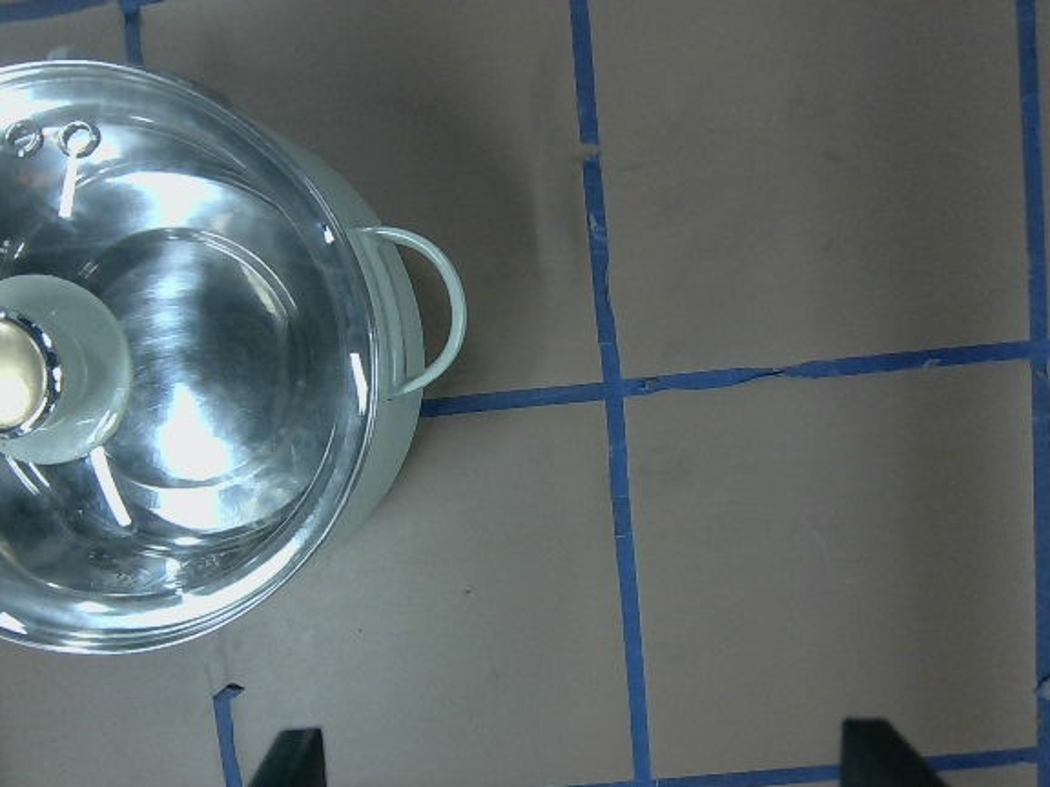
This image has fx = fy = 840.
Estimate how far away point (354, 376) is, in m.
0.350
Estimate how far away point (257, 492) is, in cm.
41.5
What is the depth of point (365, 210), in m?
0.388
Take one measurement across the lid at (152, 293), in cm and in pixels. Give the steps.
True size ≈ 23.1 cm
Opposite edges: (152, 75), (152, 645)
Size in pixels = 645 − 75 = 570 px
